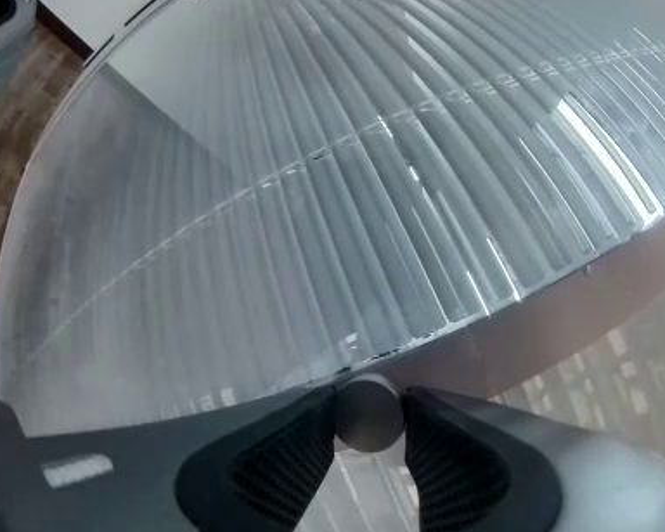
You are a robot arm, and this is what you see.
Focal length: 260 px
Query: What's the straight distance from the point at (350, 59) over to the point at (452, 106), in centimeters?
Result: Around 11.6 centimeters
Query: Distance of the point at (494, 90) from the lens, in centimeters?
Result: Around 15.2 centimeters
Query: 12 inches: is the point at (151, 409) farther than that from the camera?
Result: No
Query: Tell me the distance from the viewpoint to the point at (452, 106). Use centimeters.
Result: Around 16.1 centimeters
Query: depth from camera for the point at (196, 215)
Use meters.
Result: Around 0.218 meters
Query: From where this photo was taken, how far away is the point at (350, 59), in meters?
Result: Around 0.209 meters
